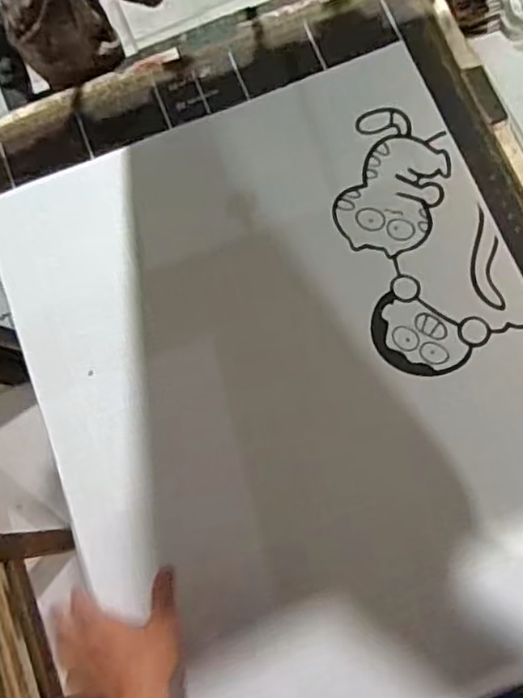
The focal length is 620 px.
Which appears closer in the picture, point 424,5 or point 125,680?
point 125,680

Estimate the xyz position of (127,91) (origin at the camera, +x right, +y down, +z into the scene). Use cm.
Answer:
(-16.0, -31.1, 81.7)

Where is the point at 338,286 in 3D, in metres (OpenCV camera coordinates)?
(0.088, -0.069, 0.702)

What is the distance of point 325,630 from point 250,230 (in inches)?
17.68

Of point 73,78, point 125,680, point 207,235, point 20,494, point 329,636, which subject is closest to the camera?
point 125,680

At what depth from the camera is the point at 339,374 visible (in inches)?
26.70

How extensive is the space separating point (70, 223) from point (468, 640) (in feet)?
2.095

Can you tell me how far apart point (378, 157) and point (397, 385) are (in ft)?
0.902

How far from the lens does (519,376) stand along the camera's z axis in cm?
63.9

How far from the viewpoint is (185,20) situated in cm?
196.5

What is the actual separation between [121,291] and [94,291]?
1.24 inches

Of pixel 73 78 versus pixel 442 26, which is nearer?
pixel 442 26

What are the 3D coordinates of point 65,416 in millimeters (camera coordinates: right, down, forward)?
(-214, 77, 711)

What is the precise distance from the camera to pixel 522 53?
1.620m

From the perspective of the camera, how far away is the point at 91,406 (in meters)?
0.711

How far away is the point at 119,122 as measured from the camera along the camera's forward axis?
81.5cm

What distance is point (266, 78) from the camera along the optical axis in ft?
2.633

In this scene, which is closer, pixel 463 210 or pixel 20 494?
pixel 463 210

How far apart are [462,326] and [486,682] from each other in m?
0.363

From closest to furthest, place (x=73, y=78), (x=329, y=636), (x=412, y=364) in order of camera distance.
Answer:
1. (x=329, y=636)
2. (x=412, y=364)
3. (x=73, y=78)

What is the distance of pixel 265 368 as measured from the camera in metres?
0.693

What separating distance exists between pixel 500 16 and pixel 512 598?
1530 mm

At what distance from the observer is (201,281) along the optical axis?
28.86 inches
